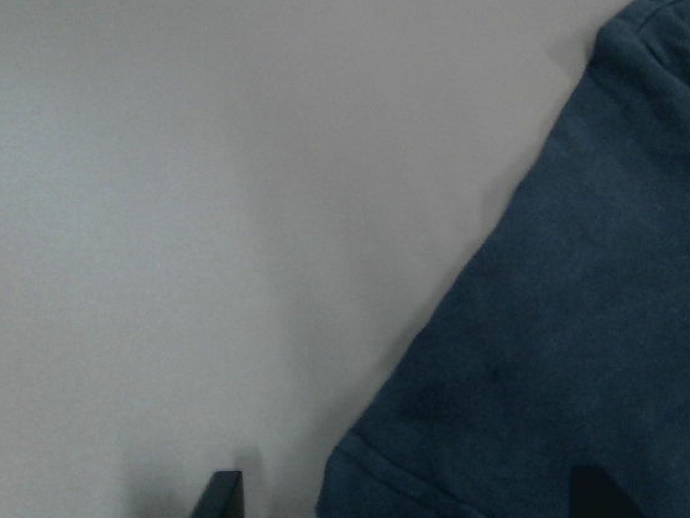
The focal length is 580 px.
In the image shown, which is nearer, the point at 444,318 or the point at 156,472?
the point at 156,472

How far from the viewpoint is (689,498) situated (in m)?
0.172

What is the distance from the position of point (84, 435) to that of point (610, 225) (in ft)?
0.619

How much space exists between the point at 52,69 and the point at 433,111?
139 millimetres

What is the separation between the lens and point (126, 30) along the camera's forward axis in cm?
21.8

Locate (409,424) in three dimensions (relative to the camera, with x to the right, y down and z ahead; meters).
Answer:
(0.019, 0.050, 0.171)

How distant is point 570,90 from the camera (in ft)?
0.802

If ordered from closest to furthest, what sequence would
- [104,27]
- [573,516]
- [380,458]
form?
[573,516]
[380,458]
[104,27]

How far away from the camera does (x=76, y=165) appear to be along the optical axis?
0.189m

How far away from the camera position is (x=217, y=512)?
0.391 feet

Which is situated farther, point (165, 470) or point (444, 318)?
point (444, 318)

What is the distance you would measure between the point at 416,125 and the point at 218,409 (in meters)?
0.128

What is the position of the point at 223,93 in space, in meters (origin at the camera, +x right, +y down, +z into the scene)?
(-0.044, -0.060, 0.213)

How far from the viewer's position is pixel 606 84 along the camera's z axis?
24.9 centimetres

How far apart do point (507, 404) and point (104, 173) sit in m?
0.149

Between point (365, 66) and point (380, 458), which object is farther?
point (365, 66)

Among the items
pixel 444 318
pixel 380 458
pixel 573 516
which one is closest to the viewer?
pixel 573 516

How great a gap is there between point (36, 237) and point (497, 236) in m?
0.149

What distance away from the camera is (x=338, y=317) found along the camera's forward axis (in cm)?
17.7

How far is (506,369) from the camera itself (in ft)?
0.597

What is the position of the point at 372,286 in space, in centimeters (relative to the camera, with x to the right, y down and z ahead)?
(0.9, 0.9, 18.4)

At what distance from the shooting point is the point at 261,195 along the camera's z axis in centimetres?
19.5
